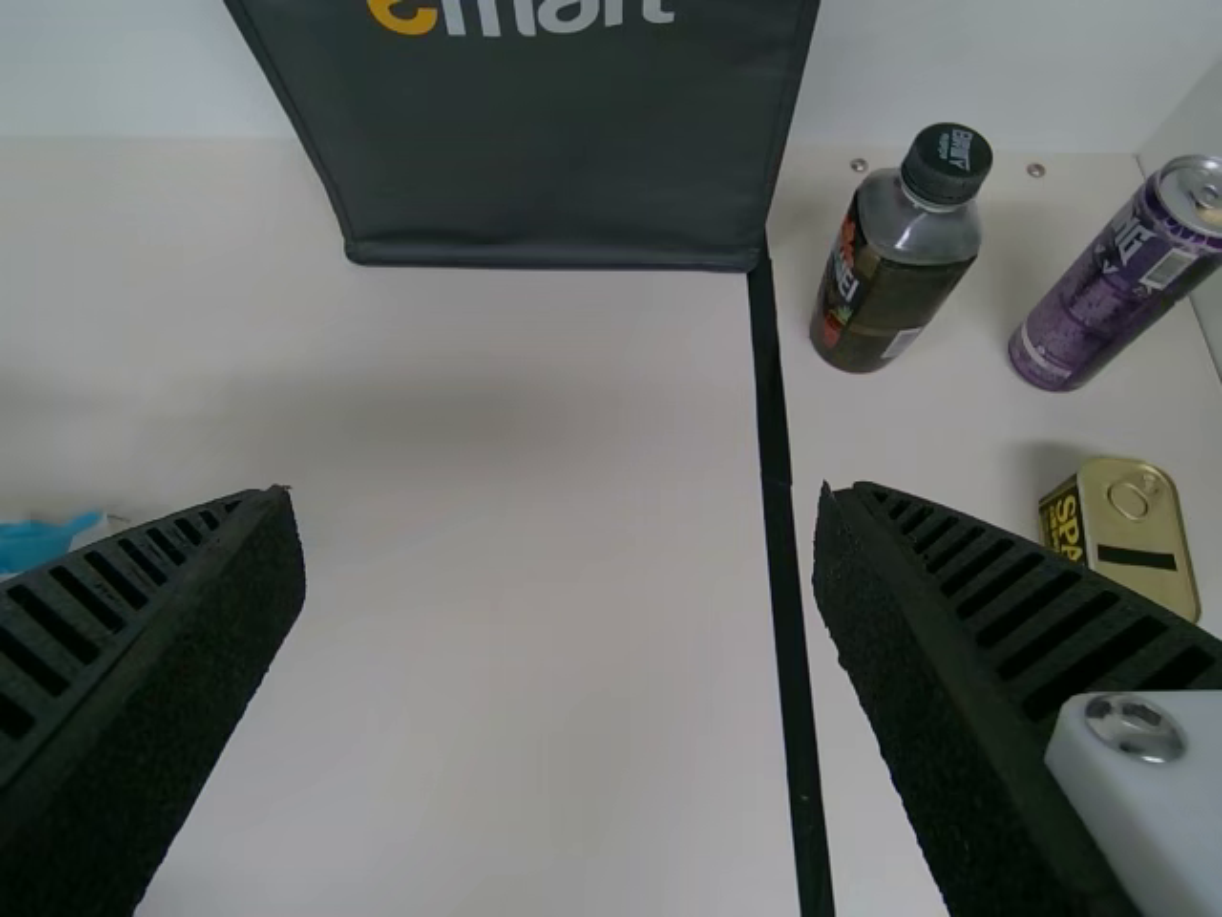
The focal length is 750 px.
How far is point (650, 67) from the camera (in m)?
0.40
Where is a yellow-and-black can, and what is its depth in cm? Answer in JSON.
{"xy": [1114, 516], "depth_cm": 41.8}
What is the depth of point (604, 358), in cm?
51.2
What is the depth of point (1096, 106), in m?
0.56
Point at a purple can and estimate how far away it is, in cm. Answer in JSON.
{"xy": [1159, 247], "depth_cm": 38.3}
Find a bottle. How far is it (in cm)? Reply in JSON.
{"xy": [905, 247], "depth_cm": 39.8}
